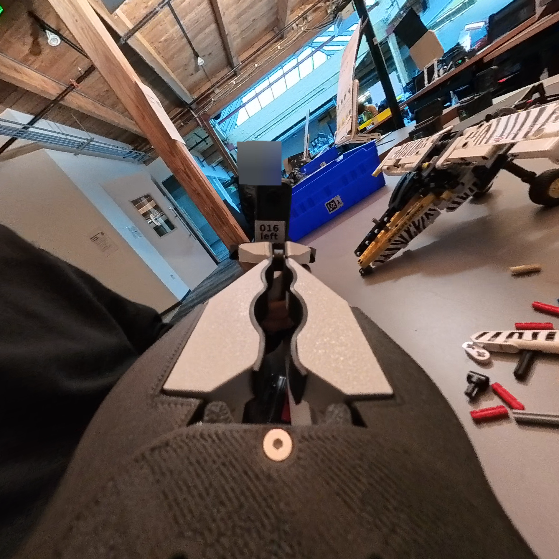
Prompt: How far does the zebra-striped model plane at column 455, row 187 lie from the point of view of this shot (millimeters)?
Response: Its depth is about 224 millimeters.

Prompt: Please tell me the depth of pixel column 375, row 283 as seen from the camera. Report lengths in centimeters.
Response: 27.0 centimeters, roughly.

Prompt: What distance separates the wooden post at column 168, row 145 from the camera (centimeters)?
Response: That's 178.7 centimeters.

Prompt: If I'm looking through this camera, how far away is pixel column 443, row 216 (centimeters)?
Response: Depth: 30.6 centimeters.

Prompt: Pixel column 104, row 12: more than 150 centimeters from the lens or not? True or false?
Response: True

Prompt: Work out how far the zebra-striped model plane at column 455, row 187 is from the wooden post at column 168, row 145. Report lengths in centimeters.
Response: Looks like 206.7 centimeters.

